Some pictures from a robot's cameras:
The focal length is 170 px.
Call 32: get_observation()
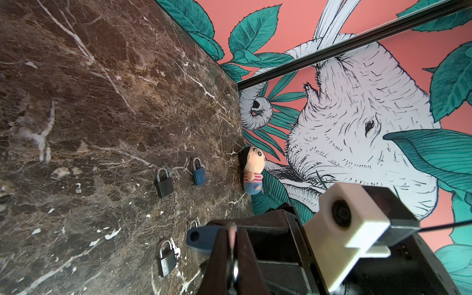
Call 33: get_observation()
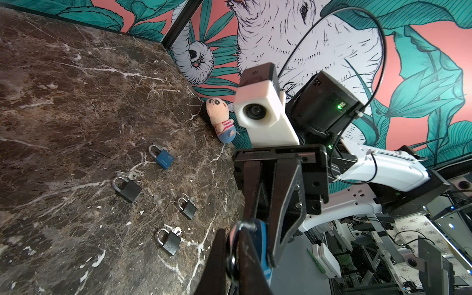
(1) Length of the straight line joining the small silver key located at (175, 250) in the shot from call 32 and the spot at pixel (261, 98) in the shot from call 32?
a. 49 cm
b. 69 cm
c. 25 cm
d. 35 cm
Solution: b
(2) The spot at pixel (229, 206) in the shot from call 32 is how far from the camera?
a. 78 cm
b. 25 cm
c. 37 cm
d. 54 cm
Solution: d
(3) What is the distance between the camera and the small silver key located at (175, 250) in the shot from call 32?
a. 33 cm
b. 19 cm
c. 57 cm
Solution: a
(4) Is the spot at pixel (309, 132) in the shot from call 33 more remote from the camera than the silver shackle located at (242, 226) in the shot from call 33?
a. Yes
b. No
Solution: a
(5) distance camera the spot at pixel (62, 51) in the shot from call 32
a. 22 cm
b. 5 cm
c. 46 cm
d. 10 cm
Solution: a
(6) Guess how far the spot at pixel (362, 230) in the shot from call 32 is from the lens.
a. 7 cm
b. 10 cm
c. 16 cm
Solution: b
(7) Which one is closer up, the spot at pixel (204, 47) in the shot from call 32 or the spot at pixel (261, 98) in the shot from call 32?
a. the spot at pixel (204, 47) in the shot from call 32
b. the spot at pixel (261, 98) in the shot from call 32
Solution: a
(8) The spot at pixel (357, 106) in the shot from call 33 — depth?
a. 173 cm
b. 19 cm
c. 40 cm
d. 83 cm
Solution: b
